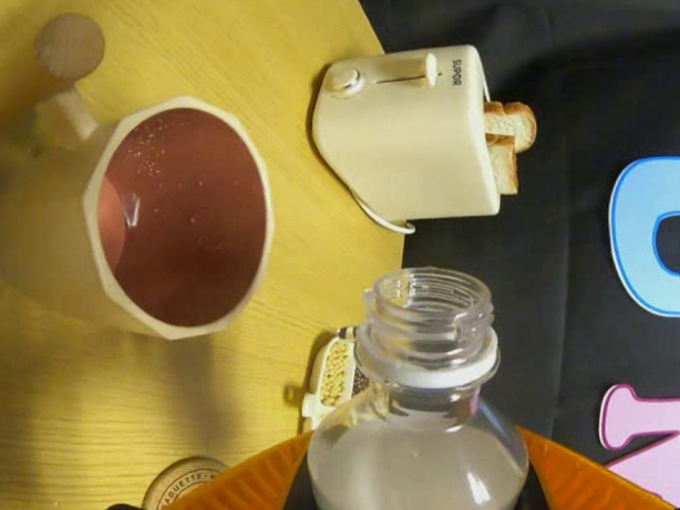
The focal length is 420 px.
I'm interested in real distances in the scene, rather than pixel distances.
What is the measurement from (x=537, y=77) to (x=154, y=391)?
0.86 m

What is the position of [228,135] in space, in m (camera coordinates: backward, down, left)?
(-0.136, -0.046, 0.039)

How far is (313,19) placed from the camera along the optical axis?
422mm

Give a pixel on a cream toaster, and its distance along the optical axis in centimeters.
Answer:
(405, 135), 35.3 centimeters

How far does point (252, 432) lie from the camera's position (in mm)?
302

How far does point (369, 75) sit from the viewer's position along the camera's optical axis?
37.1 cm

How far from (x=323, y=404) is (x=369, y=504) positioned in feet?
0.96

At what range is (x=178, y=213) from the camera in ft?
0.54

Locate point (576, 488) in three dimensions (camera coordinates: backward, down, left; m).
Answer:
(-0.082, 0.072, -0.059)

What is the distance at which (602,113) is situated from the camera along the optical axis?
61.2cm

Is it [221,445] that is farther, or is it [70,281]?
[221,445]

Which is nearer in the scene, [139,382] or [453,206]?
[139,382]

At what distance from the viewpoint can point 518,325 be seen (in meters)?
0.57

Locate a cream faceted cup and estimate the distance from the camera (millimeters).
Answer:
[154, 219], 170 millimeters

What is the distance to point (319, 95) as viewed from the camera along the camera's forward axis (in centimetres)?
39.7

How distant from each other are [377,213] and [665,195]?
47.1 cm

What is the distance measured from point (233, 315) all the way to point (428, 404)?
69 mm

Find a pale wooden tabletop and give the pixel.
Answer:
(13, 397)

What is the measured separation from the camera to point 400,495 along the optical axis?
89mm

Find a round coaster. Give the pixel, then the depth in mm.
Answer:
(183, 482), 223 mm

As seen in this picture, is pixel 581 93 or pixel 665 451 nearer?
pixel 665 451
